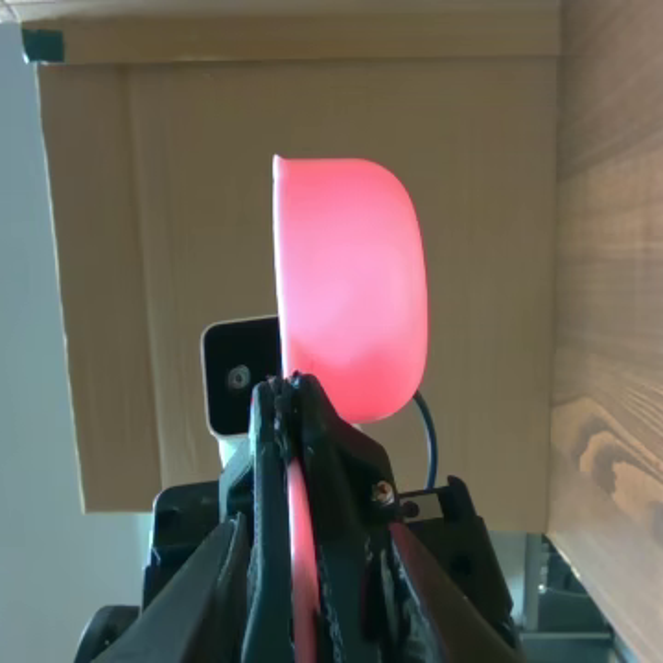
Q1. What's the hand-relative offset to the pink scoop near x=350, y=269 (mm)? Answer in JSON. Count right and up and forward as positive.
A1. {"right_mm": 8, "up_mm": 25, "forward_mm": 63}

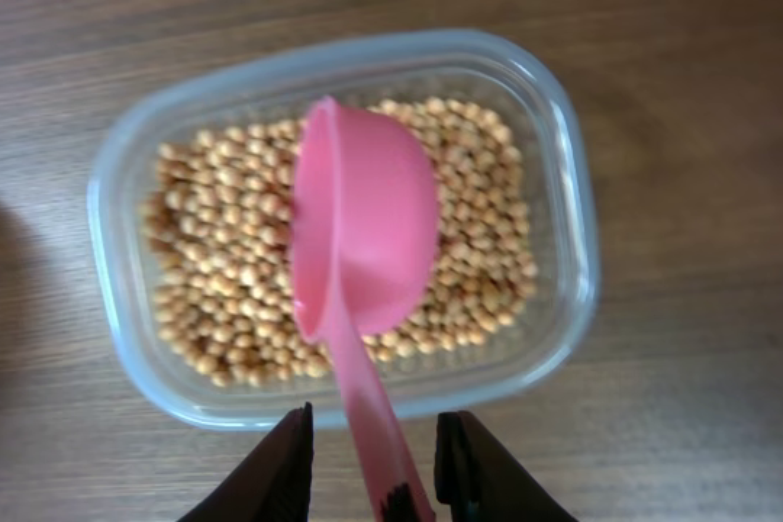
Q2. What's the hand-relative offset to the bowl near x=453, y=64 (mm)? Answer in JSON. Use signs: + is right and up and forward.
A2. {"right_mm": 22, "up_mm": 66, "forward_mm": 88}

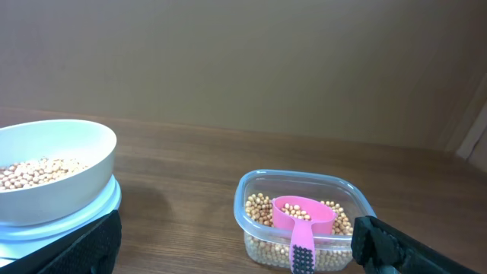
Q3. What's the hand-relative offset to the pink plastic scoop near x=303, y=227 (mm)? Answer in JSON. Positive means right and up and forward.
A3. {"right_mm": 62, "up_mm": -116, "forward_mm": 117}

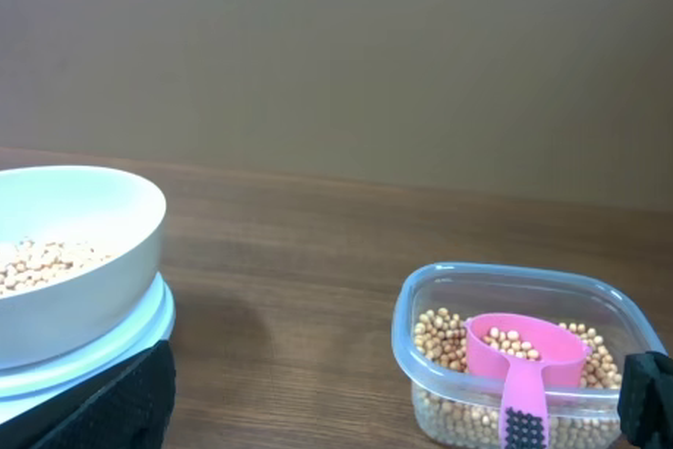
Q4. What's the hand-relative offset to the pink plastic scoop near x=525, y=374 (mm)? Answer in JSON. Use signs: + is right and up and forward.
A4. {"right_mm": 62, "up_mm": -117, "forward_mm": 117}

